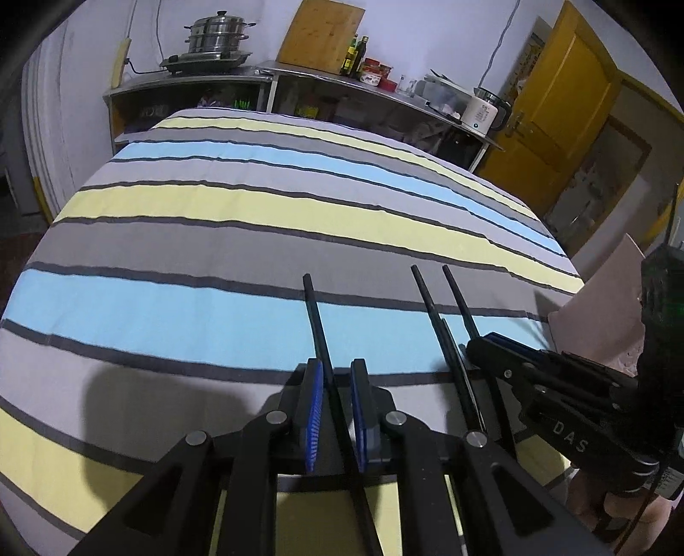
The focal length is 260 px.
the depth at the surface at (514, 432)? Round it. -> Roughly 13 centimetres.
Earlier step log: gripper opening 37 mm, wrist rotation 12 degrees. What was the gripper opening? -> 37 mm
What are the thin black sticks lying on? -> a striped tablecloth
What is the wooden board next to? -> dark bottles
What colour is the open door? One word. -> yellow
